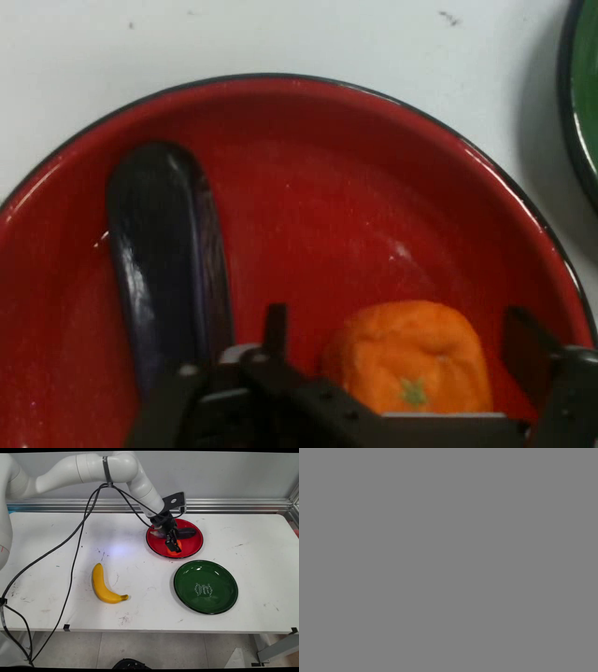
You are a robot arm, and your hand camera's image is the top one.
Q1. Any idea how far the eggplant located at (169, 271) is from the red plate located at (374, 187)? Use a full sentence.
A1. In the real scene, the eggplant located at (169, 271) and the red plate located at (374, 187) are separated by 9.2 centimetres, point to point.

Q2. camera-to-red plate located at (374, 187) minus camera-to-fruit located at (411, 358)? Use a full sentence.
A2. The extra depth of the red plate located at (374, 187) over the fruit located at (411, 358) is 3.8 centimetres.

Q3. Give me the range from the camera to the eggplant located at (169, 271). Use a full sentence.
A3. Measured from the camera, the eggplant located at (169, 271) is 22.0 centimetres away.

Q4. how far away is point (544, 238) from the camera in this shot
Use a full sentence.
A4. In camera coordinates, point (544, 238) has a depth of 20.5 centimetres.

